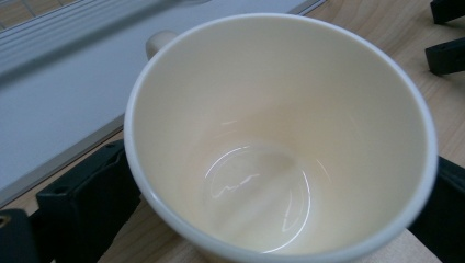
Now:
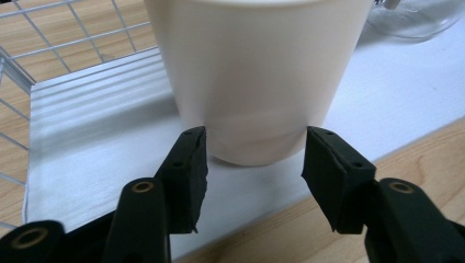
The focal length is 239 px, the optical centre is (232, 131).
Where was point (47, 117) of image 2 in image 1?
out of view
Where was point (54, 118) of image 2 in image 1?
out of view
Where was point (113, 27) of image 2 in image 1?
out of view
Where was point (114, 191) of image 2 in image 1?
out of view
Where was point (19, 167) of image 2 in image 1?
out of view
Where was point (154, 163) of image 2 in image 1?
out of view
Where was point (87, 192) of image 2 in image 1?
out of view
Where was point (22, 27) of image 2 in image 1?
out of view
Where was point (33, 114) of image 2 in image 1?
out of view
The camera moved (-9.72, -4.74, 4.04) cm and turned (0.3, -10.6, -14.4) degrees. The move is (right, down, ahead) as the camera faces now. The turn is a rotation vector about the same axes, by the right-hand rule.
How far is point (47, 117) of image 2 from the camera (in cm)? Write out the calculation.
In image 1: out of view, so can't triangulate
Depth ≈ 15.5 cm
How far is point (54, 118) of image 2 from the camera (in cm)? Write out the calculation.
In image 1: out of view, so can't triangulate
Depth ≈ 15.4 cm
